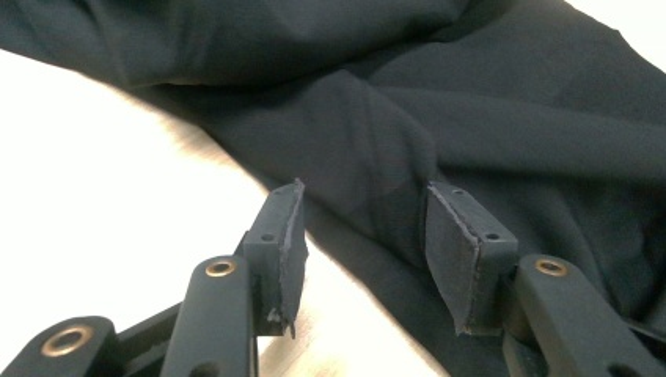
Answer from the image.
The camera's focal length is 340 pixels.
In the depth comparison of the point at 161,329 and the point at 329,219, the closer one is the point at 161,329.
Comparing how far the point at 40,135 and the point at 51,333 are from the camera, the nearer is the point at 51,333.
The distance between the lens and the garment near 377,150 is 11.1 centimetres.
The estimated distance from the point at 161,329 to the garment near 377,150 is 7.7 centimetres.
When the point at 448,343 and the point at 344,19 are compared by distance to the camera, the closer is the point at 448,343.
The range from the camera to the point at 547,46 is 17.4 centimetres.
